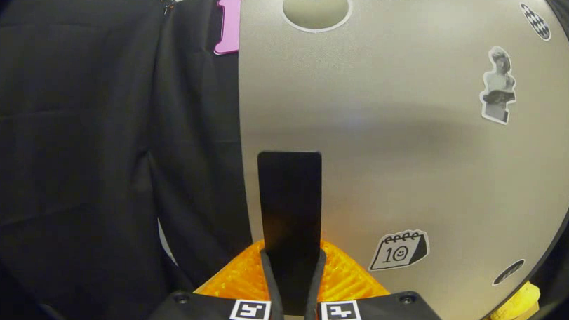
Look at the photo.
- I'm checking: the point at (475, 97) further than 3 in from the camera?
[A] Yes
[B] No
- [A] Yes
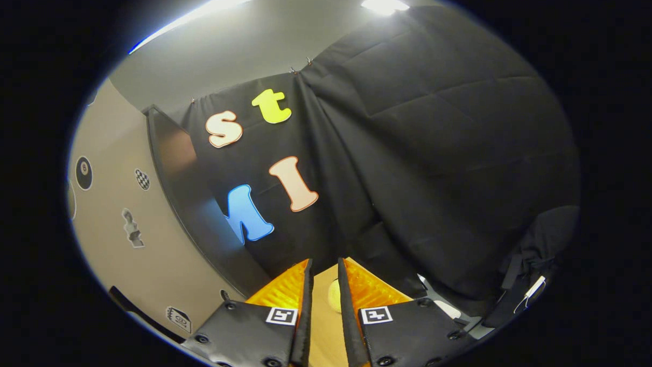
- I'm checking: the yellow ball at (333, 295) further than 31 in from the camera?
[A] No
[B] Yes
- [A] No
